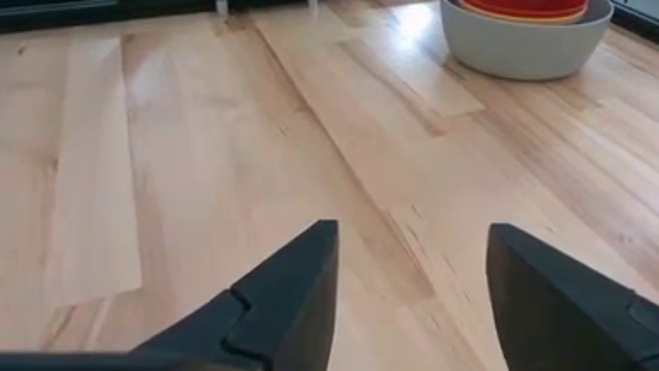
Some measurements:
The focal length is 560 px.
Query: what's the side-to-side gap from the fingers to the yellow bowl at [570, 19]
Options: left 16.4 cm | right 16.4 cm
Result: right 16.4 cm
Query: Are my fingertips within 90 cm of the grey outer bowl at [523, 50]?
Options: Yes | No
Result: Yes
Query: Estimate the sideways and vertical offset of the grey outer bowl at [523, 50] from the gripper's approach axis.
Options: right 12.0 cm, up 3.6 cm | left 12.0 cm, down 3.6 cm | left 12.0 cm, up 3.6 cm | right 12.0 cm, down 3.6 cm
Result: right 12.0 cm, down 3.6 cm
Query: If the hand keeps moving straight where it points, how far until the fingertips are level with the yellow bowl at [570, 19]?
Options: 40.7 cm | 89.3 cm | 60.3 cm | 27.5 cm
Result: 40.7 cm
